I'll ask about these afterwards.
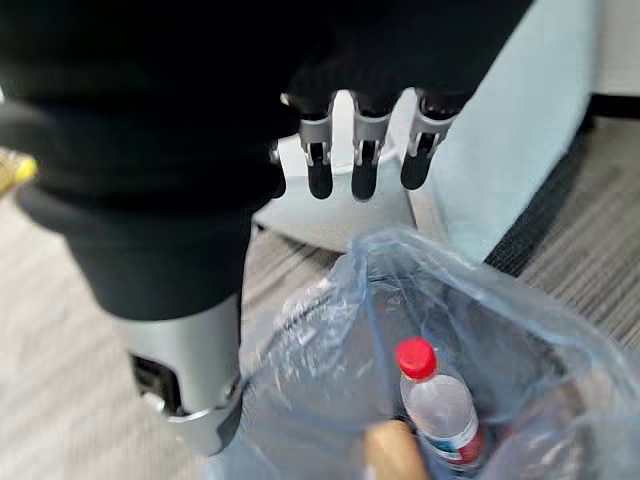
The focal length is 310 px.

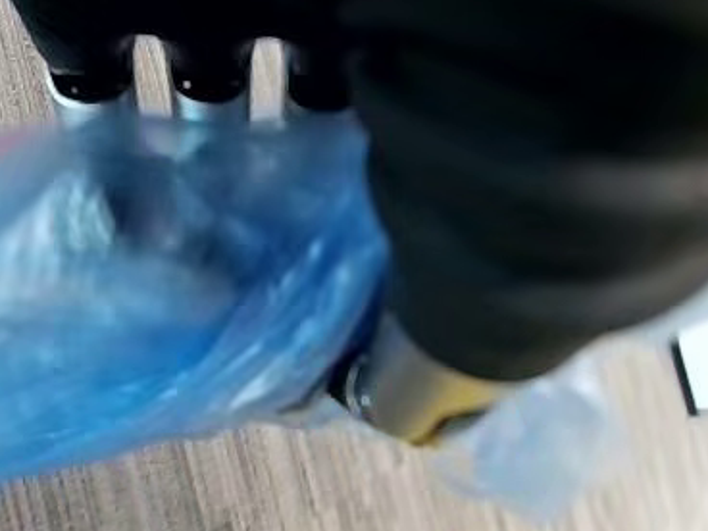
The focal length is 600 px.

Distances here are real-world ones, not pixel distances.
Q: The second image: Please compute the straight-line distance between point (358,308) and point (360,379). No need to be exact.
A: 15 millimeters
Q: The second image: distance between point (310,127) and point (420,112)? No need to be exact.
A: 70 millimeters
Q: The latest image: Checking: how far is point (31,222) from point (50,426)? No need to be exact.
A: 50 millimeters
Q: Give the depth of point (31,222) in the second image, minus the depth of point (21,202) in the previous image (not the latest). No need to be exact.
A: 74 millimeters
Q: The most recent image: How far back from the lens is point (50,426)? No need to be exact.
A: 141 millimeters
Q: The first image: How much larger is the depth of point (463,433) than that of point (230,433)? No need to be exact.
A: 123 millimeters
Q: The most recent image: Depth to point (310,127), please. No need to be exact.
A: 133 millimeters
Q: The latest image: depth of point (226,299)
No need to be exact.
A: 136 millimeters
